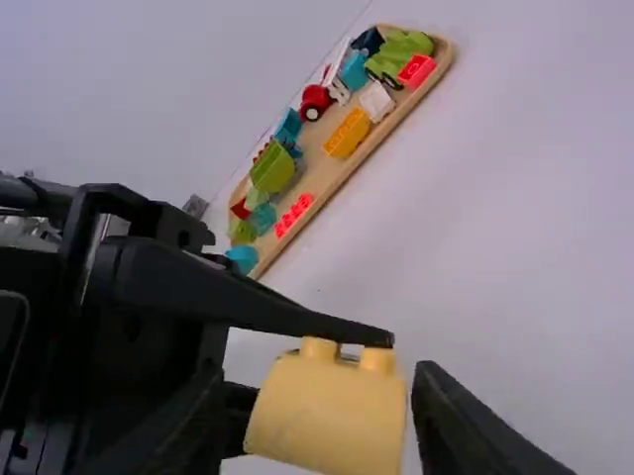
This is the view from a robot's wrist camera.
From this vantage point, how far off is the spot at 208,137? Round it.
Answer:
Approximately 75 centimetres.
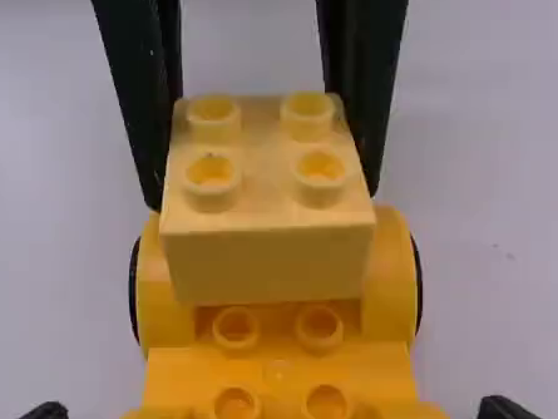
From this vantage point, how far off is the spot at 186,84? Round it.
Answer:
Approximately 20 centimetres.
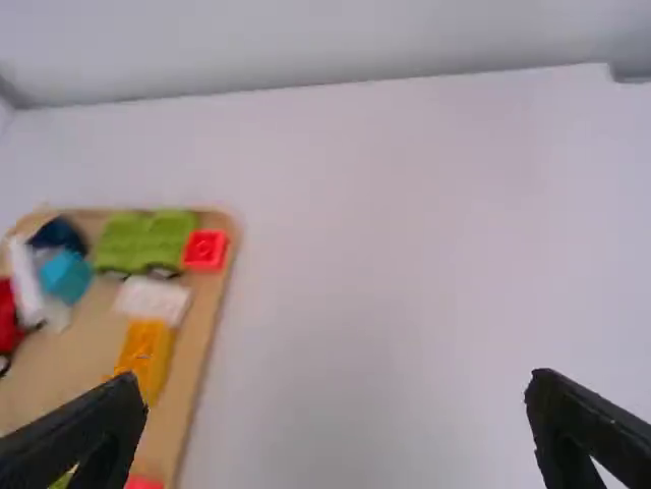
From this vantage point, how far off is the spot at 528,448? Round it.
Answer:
Approximately 25 centimetres.
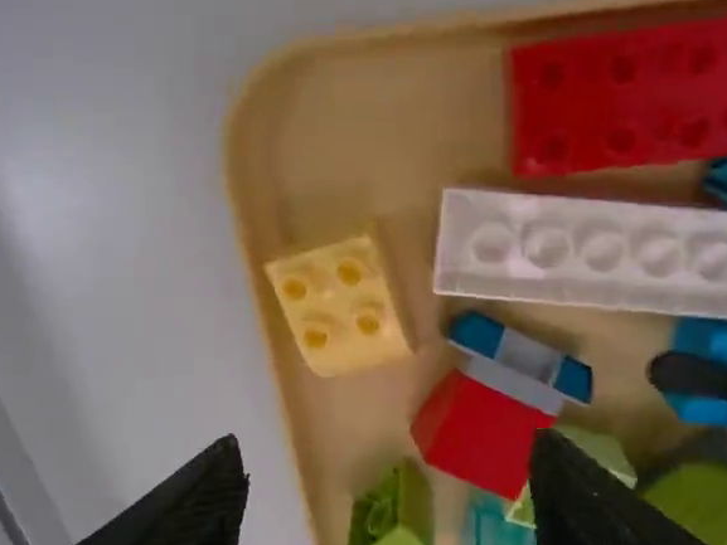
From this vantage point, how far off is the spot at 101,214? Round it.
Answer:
Approximately 17 centimetres.
